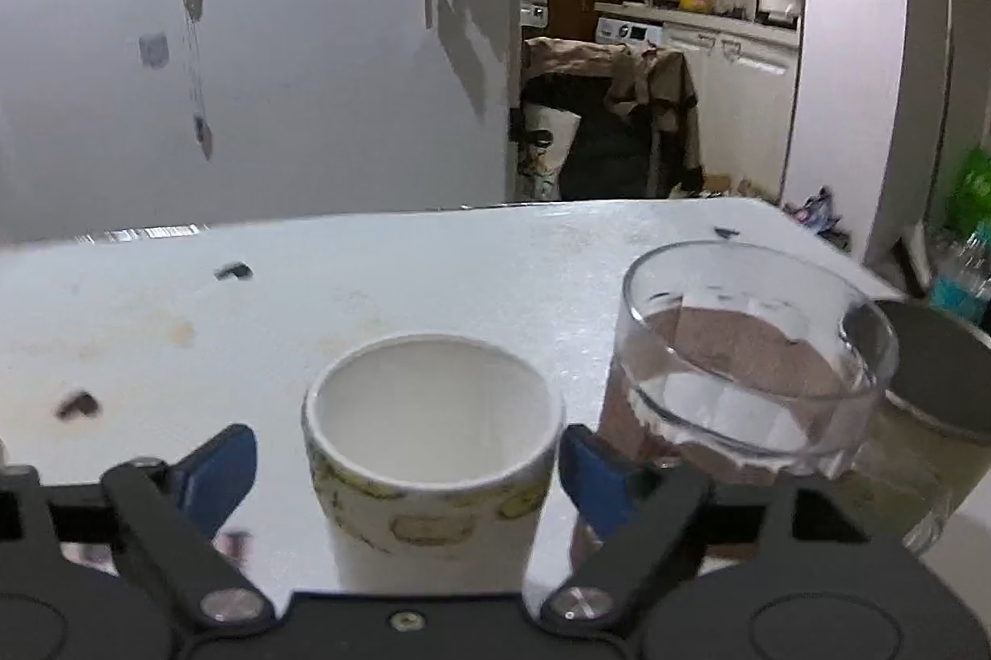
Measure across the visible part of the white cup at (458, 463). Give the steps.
Real size: about 5.4 cm
Endpoints: (310, 467), (554, 461)
Apparent size = sqrt((554 - 310)^2 + (467 - 461)^2) = 244 px
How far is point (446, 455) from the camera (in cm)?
15.0
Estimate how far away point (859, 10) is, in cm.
114.4
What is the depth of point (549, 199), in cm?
117.6
